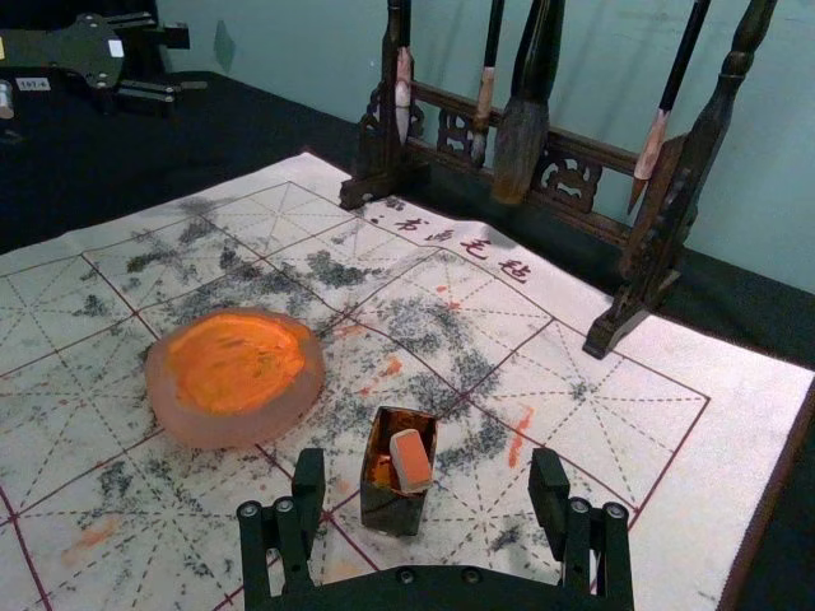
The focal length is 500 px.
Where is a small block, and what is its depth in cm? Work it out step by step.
Position in the image: (409, 457)
Edge pixels: (401, 432), (419, 492)
Span in the image = √((419 - 401)² + (492 - 432)²) = 63 px
Actual span ≈ 2.0 cm
Depth = focal length × actual span / span in the image = 500 × 2.0 / 63 = 15.9 cm
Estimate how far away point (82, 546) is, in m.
0.209
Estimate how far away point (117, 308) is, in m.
0.332
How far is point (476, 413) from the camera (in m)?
0.270
